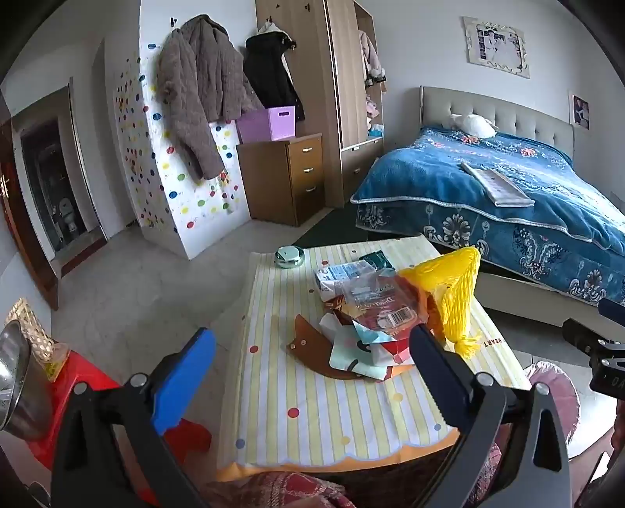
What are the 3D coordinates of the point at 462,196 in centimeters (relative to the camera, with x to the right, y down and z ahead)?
(40.0, -17.8, 53.1)

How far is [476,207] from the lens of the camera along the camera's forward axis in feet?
1.704

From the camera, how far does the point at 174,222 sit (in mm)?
1253

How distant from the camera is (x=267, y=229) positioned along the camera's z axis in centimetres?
163.5

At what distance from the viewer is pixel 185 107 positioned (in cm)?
93.2

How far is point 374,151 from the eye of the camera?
81.56 inches

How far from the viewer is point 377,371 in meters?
0.283

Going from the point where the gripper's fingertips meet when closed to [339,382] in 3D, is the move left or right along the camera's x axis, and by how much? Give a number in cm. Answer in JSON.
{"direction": "right", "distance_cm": 3.8}

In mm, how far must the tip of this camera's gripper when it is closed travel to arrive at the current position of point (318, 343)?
228

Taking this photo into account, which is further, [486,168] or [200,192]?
[200,192]

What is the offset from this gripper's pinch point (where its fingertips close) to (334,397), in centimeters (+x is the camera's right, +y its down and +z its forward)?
(3.0, 14.1, 15.0)

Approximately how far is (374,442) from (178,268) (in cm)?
147.2

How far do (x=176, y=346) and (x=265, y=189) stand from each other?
1.136m

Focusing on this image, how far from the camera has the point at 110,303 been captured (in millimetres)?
1119

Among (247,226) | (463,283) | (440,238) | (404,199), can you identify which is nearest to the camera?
(463,283)

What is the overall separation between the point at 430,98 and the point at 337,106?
1219 millimetres

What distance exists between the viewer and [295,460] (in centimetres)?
21.2

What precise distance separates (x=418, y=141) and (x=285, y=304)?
1159 millimetres

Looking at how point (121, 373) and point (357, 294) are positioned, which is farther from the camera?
point (121, 373)

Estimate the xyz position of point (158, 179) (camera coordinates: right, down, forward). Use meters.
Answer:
(-0.873, -0.478, 1.108)

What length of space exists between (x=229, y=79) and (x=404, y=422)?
1.656 meters

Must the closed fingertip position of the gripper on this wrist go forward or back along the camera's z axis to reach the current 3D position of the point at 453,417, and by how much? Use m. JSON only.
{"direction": "back", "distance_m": 0.071}

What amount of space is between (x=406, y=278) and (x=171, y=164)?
1339 millimetres

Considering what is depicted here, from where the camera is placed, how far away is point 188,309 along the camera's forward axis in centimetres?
105.5

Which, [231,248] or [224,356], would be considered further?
[231,248]

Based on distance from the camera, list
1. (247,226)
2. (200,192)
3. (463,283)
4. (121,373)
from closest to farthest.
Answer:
(463,283)
(121,373)
(200,192)
(247,226)

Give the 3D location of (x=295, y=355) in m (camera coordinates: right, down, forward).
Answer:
(-0.024, 0.134, 0.338)
